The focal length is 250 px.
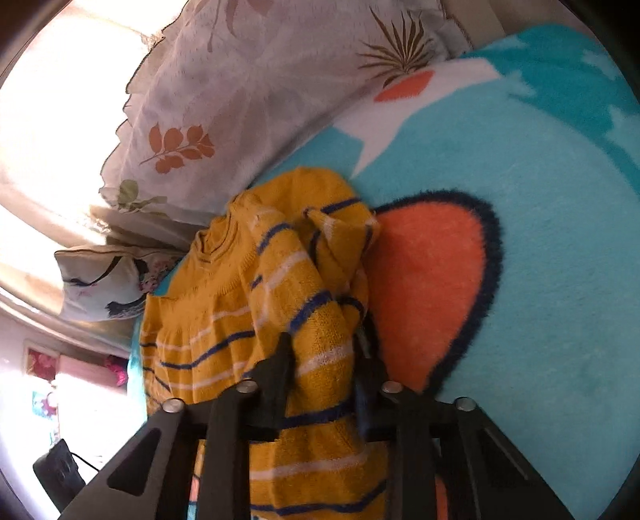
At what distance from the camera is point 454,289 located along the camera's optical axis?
0.336 feet

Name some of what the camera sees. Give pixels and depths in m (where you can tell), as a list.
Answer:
- sweater (320, 328): 0.094 m
- blanket (560, 240)

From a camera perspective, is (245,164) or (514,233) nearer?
(514,233)

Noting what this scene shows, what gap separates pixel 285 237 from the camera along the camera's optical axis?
0.395 ft

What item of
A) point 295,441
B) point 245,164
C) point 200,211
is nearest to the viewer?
point 295,441

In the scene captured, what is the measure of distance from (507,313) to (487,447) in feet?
0.194

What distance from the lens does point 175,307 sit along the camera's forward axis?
0.862ft

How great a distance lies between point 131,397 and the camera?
1.685ft

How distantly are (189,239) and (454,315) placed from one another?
1.515ft

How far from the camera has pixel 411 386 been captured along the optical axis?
103 millimetres

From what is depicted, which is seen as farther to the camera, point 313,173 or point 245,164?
point 245,164

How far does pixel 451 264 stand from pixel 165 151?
270 mm

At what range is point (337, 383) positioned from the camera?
0.283 feet

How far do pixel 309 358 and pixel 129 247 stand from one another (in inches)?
18.58

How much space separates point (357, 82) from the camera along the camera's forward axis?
170 millimetres

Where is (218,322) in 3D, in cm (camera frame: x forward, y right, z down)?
(16.8, -7.2, 3.5)

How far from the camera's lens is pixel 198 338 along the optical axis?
18.3 cm

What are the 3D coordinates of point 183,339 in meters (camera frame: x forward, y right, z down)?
(0.220, -0.137, 0.067)
